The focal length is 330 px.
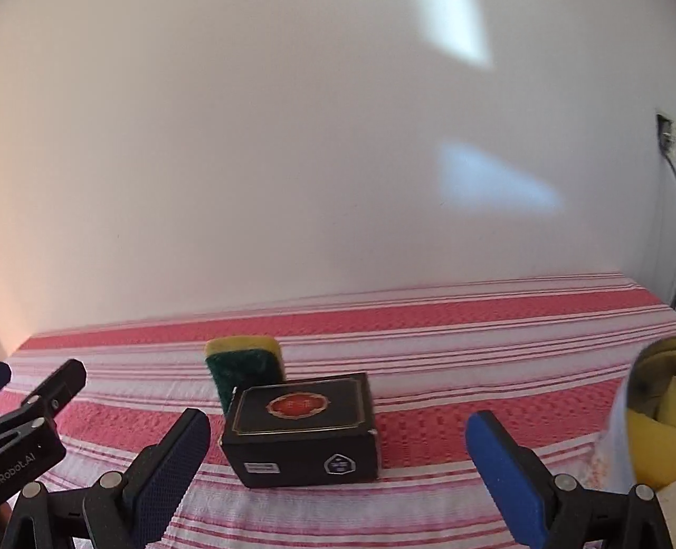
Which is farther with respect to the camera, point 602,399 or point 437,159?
point 437,159

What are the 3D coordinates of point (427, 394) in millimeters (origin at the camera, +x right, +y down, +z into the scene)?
(68, 90, 227)

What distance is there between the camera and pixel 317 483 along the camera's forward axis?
0.519ft

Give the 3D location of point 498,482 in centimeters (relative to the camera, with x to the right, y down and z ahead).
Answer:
(4.8, 5.9, 7.2)

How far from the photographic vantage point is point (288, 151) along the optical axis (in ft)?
1.16

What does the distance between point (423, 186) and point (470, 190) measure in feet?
0.20

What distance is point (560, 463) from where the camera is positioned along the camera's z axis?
0.467 ft

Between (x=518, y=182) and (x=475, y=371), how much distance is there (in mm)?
261

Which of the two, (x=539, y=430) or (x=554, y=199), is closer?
(x=539, y=430)

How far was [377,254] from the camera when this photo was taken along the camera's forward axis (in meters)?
0.40

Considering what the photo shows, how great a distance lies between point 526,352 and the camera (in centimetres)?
25.6

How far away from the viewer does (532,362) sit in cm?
24.2

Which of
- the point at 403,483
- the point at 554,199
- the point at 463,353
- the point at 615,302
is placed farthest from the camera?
the point at 554,199

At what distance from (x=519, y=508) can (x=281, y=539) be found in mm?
134

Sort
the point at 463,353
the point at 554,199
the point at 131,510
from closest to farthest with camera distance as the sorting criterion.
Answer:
the point at 131,510 < the point at 463,353 < the point at 554,199

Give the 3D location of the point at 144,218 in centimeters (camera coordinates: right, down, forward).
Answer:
(-25.8, -8.4, 37.8)

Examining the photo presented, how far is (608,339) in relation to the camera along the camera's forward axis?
24.7 centimetres

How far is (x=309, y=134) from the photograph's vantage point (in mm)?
347

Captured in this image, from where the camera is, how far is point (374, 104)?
0.33 m

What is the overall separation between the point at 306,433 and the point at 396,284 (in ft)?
0.94

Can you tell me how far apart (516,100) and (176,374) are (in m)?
0.51

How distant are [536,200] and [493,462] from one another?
15.57 inches

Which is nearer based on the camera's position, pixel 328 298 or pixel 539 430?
pixel 539 430
